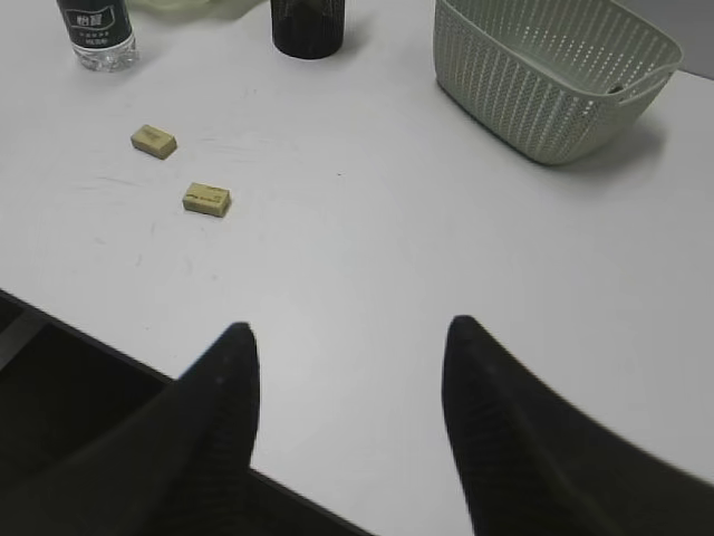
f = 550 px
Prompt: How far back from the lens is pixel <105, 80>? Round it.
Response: 54 centimeters

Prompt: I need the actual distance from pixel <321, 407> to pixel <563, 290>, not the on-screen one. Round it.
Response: 20 centimeters

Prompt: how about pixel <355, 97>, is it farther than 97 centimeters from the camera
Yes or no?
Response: no

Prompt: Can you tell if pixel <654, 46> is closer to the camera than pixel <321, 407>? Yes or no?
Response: no

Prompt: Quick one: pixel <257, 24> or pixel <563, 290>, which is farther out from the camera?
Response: pixel <257, 24>

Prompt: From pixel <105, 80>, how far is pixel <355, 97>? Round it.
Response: 24 centimeters

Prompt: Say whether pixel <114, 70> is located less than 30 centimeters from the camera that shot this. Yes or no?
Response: no

